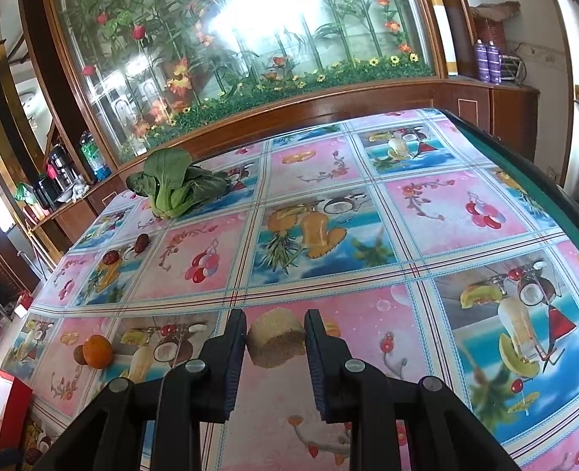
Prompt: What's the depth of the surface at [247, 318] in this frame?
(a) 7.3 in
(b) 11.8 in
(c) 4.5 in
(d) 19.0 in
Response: a

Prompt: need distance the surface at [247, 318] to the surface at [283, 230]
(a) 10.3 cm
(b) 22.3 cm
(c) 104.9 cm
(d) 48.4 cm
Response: a

